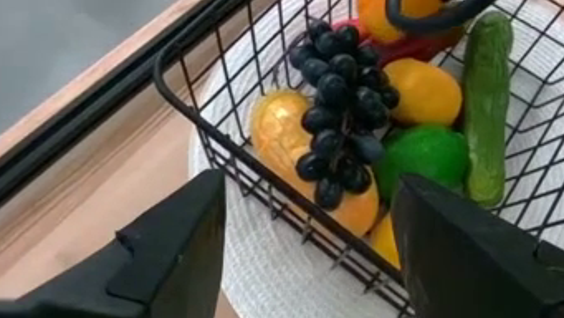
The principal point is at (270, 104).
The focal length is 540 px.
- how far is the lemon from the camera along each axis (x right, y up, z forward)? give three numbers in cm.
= (10.6, 0.8, 37.1)
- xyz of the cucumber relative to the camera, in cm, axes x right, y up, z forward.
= (15.6, -0.3, 38.1)
